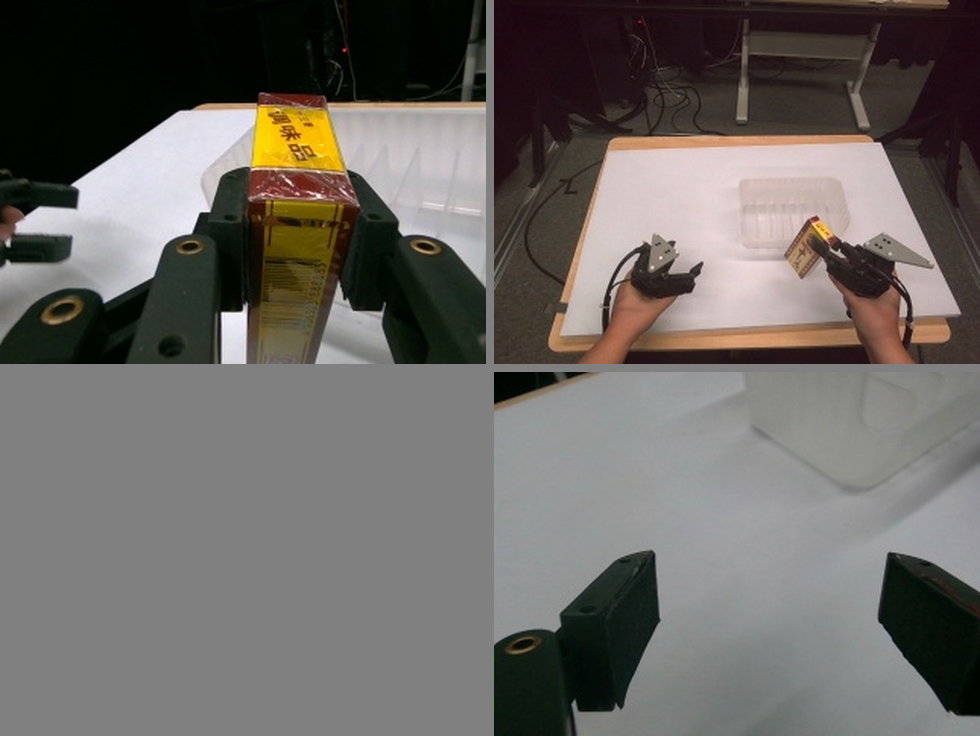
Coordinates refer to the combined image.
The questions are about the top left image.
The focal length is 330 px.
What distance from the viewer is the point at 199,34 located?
139.4 cm

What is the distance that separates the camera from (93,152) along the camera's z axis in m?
1.116

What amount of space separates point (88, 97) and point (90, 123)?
0.082 m

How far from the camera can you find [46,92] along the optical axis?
98.7 cm

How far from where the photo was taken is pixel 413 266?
0.206 ft

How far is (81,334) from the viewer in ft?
0.173

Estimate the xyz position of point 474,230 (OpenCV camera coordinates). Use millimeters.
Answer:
(183, 39, 250)

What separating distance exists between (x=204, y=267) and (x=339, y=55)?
2.157 metres

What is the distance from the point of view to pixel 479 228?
0.824 ft

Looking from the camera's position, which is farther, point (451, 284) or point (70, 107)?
point (70, 107)

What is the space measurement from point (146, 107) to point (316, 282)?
1260mm

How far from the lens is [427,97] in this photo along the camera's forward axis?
184.5cm

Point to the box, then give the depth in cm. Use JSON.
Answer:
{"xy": [295, 144], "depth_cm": 9.4}

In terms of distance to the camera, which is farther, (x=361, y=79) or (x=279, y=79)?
(x=361, y=79)

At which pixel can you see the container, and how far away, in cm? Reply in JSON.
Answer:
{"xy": [468, 174], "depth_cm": 25.0}

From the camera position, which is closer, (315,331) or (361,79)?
(315,331)

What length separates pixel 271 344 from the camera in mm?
112

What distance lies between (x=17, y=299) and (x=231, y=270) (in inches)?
14.29

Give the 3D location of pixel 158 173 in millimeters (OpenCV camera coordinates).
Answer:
(-123, -12, 492)
